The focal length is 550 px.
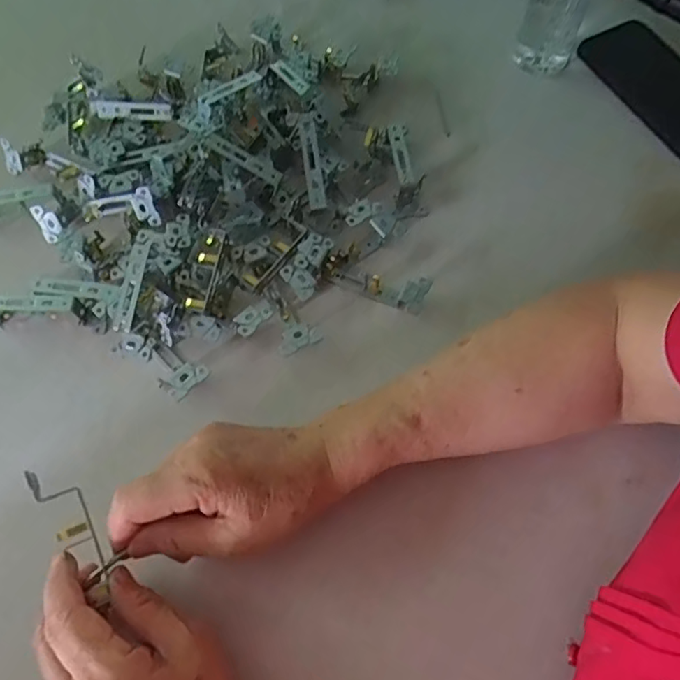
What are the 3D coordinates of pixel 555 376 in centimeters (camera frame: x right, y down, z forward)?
(13.7, 2.3, 34.6)

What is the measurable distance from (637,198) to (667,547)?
34.8cm

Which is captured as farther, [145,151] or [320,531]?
[145,151]

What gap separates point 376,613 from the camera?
13.92 inches

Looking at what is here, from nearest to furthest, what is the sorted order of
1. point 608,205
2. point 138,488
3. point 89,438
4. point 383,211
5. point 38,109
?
point 138,488, point 89,438, point 383,211, point 608,205, point 38,109

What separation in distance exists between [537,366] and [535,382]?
0.010m

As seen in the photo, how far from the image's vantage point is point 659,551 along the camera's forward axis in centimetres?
28.3

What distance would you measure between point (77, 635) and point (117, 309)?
0.229 meters

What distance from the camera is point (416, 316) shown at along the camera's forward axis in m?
0.427

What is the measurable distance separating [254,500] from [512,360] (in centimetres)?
18.1

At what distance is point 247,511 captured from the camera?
31.9cm

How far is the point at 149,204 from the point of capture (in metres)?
0.464

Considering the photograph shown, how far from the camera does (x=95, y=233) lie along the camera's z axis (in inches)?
18.52

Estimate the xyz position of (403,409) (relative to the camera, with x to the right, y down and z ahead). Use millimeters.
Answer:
(41, 45, 351)

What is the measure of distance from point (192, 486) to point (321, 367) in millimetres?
146

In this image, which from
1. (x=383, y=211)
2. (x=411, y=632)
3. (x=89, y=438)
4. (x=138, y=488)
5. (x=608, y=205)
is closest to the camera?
(x=138, y=488)

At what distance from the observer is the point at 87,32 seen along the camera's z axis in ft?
1.965

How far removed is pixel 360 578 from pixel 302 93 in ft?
1.368

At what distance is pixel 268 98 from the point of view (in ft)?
1.829

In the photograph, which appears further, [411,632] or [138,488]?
[411,632]

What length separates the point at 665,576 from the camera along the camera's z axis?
0.871 ft

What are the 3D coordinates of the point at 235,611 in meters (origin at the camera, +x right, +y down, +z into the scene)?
(-0.066, 0.171, 0.348)

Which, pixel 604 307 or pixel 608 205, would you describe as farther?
pixel 608 205
